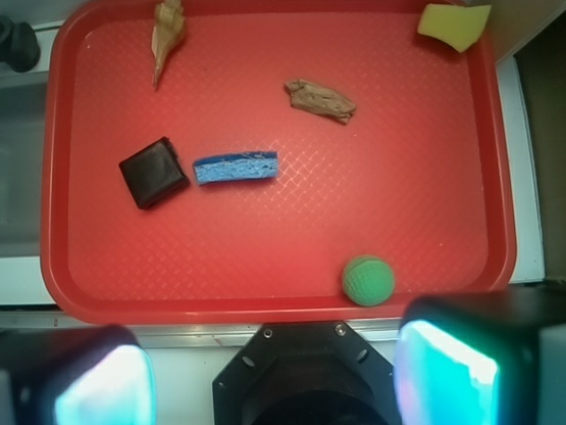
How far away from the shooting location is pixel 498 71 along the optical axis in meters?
0.323

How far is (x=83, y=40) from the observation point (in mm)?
318

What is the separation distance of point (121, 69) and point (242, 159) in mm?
156

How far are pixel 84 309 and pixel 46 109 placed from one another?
186mm

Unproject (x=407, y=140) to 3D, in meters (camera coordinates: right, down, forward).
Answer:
(0.115, -0.066, 0.311)

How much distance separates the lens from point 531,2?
247 millimetres

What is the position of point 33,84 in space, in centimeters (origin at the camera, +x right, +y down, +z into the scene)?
(-24.5, -12.6, 31.2)

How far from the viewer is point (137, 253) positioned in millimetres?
291

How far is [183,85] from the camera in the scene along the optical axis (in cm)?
31.3

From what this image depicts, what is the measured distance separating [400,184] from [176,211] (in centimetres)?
20.2

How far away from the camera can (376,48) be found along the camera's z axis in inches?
12.69

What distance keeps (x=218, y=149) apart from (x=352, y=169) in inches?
4.79

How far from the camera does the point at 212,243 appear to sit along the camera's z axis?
0.293 m

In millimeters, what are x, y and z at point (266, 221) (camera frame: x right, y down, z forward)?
(-14, 8, 297)

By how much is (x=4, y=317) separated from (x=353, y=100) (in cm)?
37.9

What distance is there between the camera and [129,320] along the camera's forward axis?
265 millimetres

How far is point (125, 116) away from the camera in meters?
0.309

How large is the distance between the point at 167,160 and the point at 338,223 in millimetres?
155
